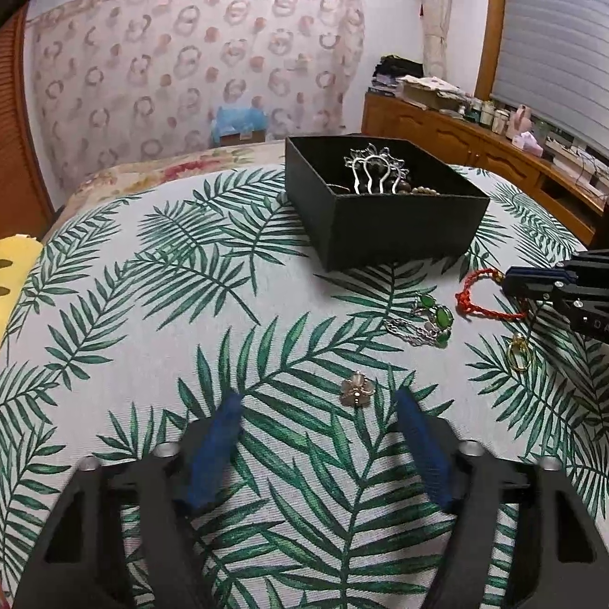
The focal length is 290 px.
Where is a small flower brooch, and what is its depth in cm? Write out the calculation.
Position in the image: (356, 391)
Edges: (354, 407), (360, 373)
Apparent size = √((360 - 354)² + (407 - 373)²) = 35 px
Actual size ≈ 1.7 cm
Depth = focal length × actual size / apparent size = 290 × 1.7 / 35 = 14.1 cm
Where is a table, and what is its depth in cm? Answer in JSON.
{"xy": [142, 300], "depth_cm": 16.3}
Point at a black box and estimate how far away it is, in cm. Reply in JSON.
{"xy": [394, 230], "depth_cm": 17.4}
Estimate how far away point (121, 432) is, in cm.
10.9
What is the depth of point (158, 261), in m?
0.188
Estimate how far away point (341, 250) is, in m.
0.176
